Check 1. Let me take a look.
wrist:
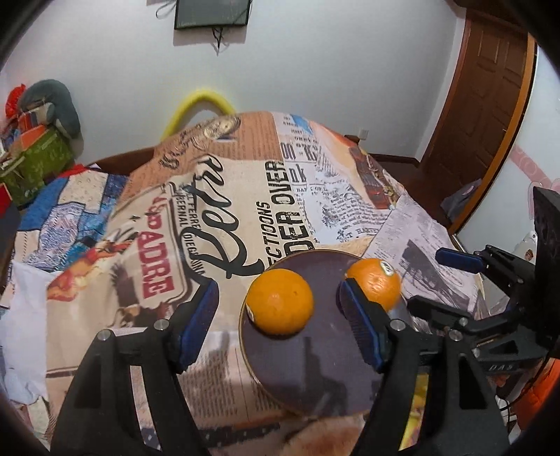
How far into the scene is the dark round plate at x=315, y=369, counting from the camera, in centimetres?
About 17.3 cm

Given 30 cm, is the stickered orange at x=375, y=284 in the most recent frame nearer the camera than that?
Yes

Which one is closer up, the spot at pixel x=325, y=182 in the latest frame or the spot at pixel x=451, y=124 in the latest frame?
The spot at pixel x=325, y=182 in the latest frame

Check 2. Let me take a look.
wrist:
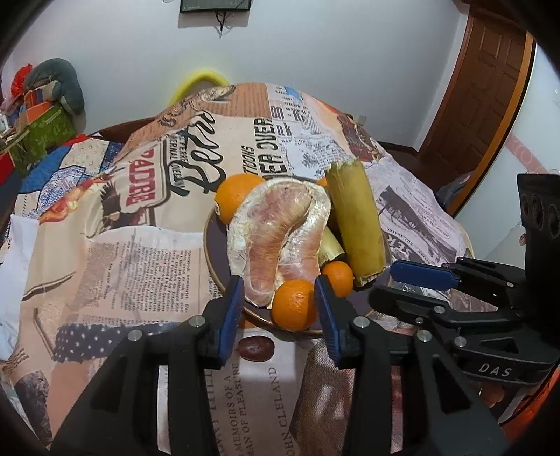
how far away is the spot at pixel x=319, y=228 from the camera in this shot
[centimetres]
About 18.0 cm

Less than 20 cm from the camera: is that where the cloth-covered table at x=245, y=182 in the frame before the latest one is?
No

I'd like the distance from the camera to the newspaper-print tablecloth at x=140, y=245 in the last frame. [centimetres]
About 17.2 cm

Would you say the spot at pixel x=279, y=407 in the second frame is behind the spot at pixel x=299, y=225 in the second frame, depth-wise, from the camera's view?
No

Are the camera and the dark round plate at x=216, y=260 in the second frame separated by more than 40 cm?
No

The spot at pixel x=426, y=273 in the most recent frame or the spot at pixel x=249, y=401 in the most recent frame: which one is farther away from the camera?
The spot at pixel x=426, y=273 in the most recent frame

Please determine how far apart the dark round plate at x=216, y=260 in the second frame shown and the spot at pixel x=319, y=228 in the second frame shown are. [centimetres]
About 9.1 cm

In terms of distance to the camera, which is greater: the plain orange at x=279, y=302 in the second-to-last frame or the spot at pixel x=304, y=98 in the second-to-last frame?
The spot at pixel x=304, y=98 in the second-to-last frame

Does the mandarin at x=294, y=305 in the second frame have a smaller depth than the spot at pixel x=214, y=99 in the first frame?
Yes

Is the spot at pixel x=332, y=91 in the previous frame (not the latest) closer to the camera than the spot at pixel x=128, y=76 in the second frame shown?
No

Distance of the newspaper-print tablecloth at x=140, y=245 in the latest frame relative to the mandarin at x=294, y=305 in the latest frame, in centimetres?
About 15.1 cm

